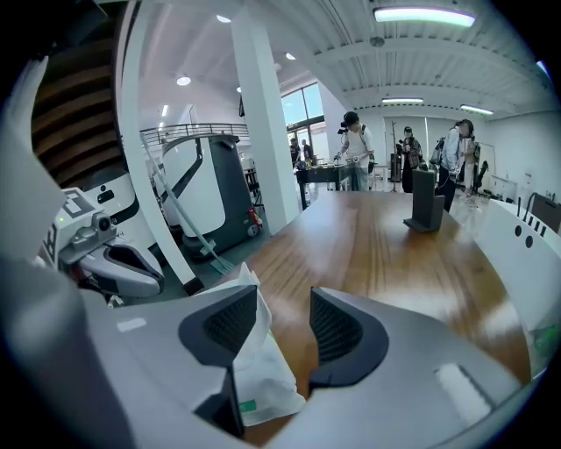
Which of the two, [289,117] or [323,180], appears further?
[289,117]

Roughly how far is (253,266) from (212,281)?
776mm

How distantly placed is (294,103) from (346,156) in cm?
531.3

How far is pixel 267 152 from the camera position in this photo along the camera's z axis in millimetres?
913

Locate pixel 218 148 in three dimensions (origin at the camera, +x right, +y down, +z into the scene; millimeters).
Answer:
(-539, -627, 977)

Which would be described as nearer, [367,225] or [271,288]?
[271,288]

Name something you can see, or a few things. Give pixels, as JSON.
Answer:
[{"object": "pack", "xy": [262, 369]}]

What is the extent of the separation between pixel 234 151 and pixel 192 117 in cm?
665.7

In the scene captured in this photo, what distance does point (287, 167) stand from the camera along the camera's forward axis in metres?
1.012

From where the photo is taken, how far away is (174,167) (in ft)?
2.641

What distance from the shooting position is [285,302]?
19.4 cm

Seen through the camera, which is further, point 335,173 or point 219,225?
point 335,173

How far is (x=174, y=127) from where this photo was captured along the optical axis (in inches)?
162.00

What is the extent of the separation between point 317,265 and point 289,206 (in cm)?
87.4

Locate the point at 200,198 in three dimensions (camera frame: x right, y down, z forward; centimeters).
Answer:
(-65.4, -18.9, 95.1)

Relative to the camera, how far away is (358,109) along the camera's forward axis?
3657 millimetres

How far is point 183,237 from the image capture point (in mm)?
1089

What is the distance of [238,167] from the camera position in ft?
3.752
